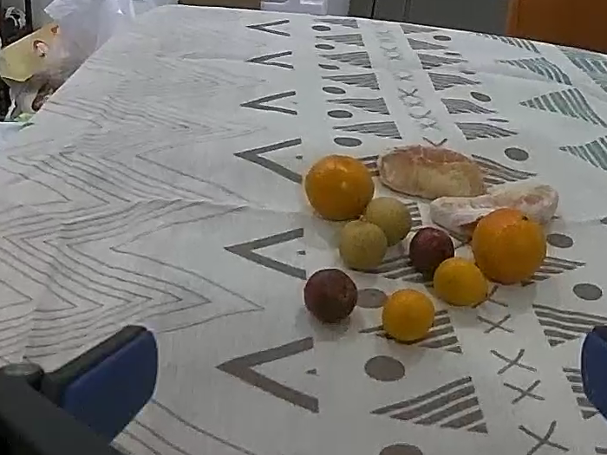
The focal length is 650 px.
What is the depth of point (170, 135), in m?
0.41
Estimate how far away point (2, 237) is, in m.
0.30
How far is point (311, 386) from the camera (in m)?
0.27
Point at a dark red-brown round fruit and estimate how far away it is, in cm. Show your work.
Position in the image: (328, 294)
Edge pixels: (330, 269), (330, 322)
Apparent size = 322 - 269 = 53 px
Physical size ≈ 2.5 cm
Distance = focal length · physical size / apparent size = 650 · 2.5 / 53 = 30.7 cm
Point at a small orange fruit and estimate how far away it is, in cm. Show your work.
Position in the image: (506, 243)
Edge pixels: (476, 224), (538, 269)
Apparent size = √((538 - 476)² + (269 - 224)²) = 77 px
Physical size ≈ 4.1 cm
Distance = focal length · physical size / apparent size = 650 · 4.1 / 77 = 34.6 cm
